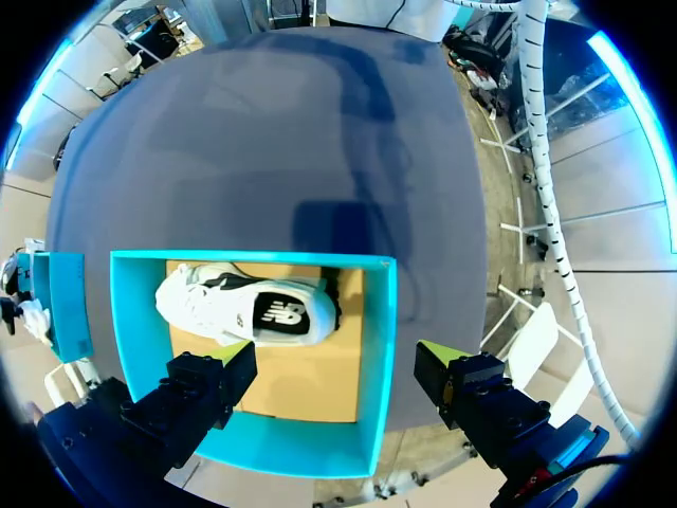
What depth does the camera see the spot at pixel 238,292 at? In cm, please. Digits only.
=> 23.9
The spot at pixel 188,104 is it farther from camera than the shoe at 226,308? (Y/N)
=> Y
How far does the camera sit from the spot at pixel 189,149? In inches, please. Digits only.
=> 13.4
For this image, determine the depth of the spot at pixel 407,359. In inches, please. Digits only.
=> 13.4
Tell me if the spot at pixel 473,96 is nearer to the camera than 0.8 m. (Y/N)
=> N
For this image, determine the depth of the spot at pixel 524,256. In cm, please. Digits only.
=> 117.9
